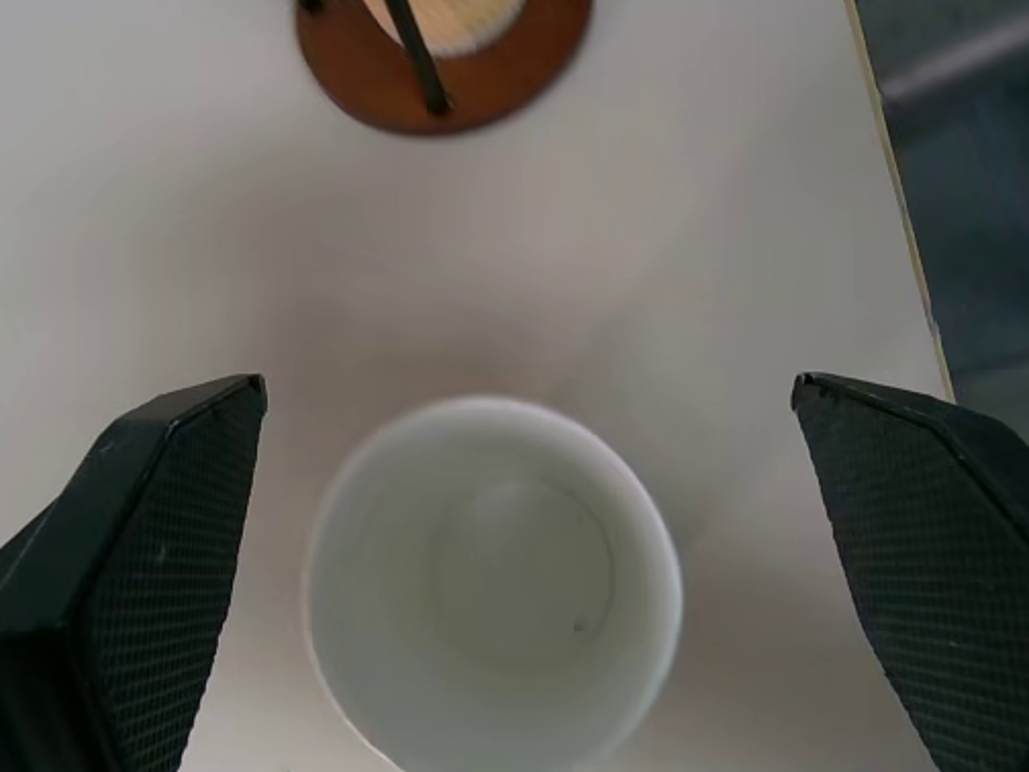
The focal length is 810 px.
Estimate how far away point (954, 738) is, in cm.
7.2
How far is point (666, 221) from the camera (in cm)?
24.6
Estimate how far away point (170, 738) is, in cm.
7.3
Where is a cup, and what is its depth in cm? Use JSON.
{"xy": [495, 587], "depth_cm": 22.7}
